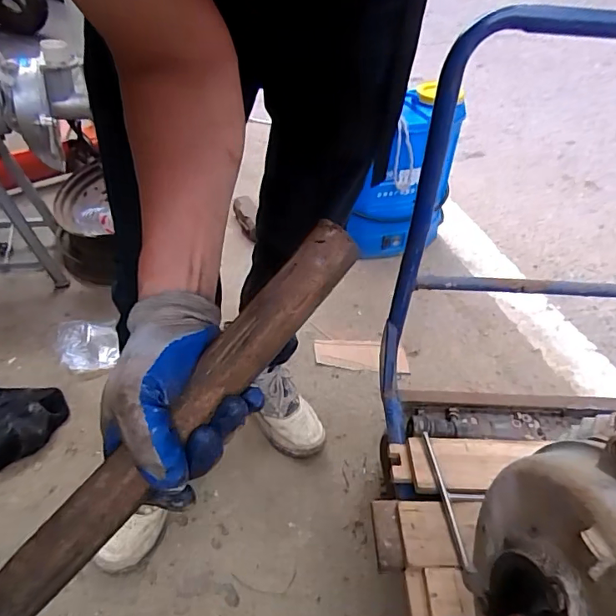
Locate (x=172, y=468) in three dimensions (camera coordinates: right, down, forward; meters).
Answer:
(-0.081, 0.096, 0.287)

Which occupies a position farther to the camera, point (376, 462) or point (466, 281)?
point (376, 462)

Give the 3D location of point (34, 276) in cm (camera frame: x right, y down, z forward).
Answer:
(-67.3, -7.7, 117.7)

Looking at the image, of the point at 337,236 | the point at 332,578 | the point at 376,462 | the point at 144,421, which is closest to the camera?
the point at 144,421

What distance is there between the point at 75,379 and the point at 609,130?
7.496 ft

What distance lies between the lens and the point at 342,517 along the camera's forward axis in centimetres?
89.4

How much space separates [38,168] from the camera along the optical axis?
1.146m

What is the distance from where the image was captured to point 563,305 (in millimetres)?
1362

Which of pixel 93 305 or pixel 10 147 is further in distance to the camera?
pixel 93 305

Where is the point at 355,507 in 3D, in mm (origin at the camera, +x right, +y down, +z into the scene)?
(91, 381, 911)

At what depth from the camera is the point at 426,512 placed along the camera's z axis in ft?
1.985

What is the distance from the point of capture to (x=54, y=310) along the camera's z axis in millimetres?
1164

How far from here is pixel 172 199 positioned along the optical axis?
351mm

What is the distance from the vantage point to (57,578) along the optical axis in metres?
0.291

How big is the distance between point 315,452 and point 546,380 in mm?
606

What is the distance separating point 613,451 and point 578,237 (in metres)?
1.440

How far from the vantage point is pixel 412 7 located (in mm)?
469

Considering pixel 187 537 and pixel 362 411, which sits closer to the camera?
pixel 187 537

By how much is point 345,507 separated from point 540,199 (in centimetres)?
144.0

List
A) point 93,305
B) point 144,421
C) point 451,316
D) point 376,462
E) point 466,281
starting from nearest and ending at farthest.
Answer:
point 144,421, point 466,281, point 376,462, point 93,305, point 451,316

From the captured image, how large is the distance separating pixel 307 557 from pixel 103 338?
657 millimetres

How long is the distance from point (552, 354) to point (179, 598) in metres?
1.022

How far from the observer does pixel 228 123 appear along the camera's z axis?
0.367 meters
